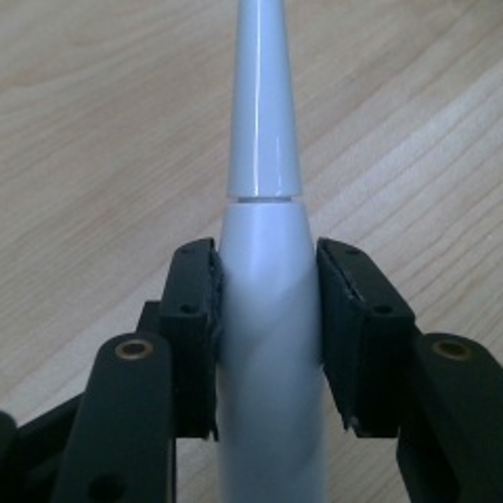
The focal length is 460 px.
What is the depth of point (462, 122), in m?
0.17
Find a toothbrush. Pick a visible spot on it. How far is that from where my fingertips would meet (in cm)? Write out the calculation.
Where the fingertips would meet: pixel (259, 281), depth ≈ 11.4 cm
Toothbrush: pixel (271, 346), depth ≈ 9.2 cm
Forward = object depth - fingertip depth = 9.2 - 11.4 = -2.2 cm
Right of the fingertips ≈ 0.1 cm
Down from the fingertips ≈ 1.2 cm
Distance = sqrt(forward^2 + right^2 + down^2) = sqrt((-2.2)^2 + 0.1^2 + 1.2^2) = 2.5 cm
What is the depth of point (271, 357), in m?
0.09
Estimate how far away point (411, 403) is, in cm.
7.3
